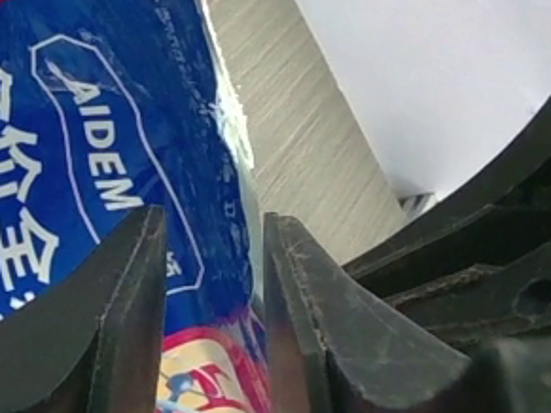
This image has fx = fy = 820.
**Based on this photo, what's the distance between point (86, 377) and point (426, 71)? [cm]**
approx. 70.9cm

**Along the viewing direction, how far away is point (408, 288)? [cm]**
approx. 21.4cm

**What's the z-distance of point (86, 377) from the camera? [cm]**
approx. 7.6cm

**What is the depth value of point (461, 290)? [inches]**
approx. 7.6in

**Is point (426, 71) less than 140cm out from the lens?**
yes

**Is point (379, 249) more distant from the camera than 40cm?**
no

